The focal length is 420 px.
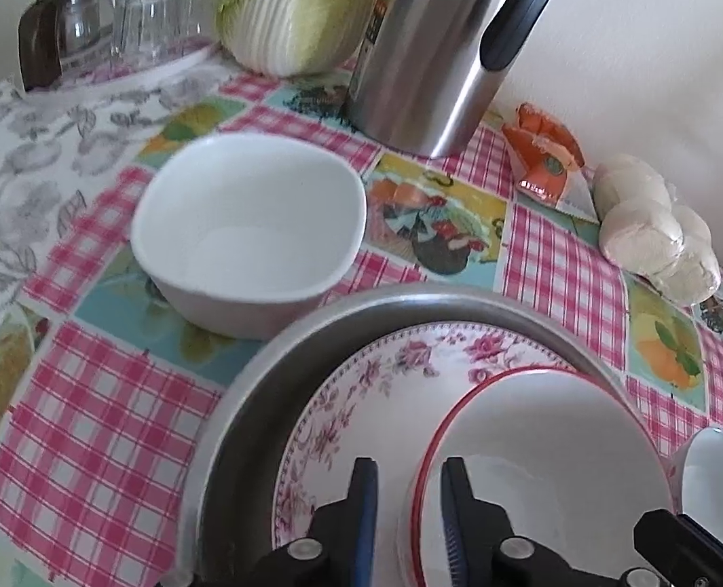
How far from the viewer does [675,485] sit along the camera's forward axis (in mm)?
171

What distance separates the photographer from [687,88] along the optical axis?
34.9 centimetres

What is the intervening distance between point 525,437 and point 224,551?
12.1cm

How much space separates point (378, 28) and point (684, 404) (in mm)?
409

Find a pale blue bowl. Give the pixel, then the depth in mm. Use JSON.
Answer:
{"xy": [715, 487], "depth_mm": 195}

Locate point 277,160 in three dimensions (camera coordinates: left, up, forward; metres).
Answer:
(0.048, 0.076, 0.225)

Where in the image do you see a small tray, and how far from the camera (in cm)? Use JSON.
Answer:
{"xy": [160, 70], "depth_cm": 34.0}

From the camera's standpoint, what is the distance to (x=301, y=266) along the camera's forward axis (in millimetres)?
249

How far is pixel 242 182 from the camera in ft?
0.77

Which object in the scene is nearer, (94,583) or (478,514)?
(478,514)

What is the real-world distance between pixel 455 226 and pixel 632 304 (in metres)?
0.18

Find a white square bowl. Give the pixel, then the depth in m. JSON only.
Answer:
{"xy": [250, 236], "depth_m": 0.253}

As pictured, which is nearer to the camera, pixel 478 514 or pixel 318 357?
pixel 478 514

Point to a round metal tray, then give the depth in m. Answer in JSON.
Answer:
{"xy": [244, 385], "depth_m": 0.142}

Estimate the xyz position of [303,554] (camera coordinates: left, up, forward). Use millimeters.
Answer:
(13, -51, 70)

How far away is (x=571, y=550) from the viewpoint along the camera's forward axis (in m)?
0.14

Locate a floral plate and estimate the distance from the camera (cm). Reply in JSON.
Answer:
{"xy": [353, 399], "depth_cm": 16.6}

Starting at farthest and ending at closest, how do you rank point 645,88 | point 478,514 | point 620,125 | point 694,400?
point 620,125
point 645,88
point 694,400
point 478,514

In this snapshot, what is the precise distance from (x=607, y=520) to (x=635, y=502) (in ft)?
0.05

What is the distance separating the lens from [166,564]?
0.474 ft

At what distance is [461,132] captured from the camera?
0.35 m

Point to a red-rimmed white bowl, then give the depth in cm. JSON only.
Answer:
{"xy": [548, 474], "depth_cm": 15.2}

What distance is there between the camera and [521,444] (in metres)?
0.15
